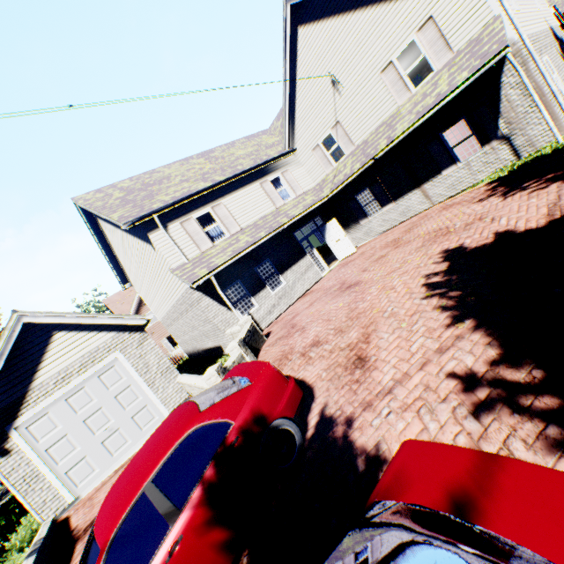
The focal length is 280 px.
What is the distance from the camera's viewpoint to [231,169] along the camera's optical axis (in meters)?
15.1

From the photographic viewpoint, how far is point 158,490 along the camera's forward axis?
10.7 feet

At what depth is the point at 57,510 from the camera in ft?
27.6

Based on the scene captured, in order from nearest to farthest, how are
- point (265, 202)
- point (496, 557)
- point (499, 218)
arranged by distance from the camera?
point (496, 557) < point (499, 218) < point (265, 202)

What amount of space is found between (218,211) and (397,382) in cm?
1160

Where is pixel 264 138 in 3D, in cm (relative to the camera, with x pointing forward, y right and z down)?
(2045, -125, -1039)

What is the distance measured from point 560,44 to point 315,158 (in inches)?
473

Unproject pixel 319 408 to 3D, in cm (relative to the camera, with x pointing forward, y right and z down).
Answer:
(457, 61, 205)

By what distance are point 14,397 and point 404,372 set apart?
1111 centimetres

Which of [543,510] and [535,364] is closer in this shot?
[543,510]

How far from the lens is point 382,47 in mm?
11305

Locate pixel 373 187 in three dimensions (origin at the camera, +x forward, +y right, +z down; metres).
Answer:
(14.76, 4.77, -4.96)

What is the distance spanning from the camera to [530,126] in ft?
31.9

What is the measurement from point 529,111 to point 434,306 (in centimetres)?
977

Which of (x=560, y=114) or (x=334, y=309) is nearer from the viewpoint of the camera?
(x=334, y=309)

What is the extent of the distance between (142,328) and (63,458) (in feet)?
14.7

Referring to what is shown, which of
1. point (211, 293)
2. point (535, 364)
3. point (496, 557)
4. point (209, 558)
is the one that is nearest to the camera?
point (496, 557)

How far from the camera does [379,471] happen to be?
3.09 meters

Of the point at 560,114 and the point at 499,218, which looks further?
the point at 560,114

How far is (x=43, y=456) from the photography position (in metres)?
8.60

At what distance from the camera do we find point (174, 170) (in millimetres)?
16891

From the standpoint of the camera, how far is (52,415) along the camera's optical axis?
8.93 m

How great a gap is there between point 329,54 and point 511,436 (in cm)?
1551
